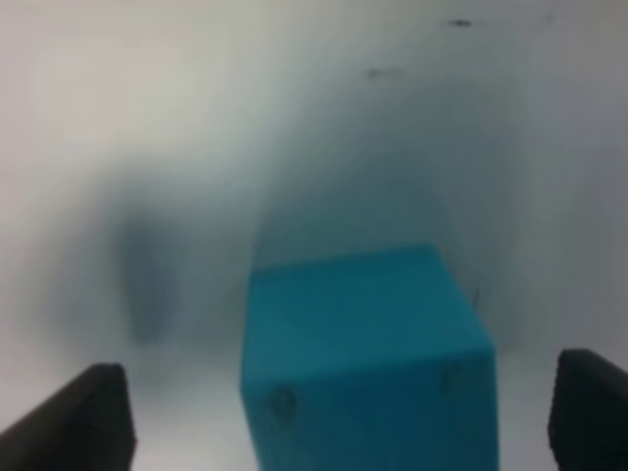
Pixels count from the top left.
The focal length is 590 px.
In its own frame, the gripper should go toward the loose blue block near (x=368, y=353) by 0 inches right and 1 inch up.
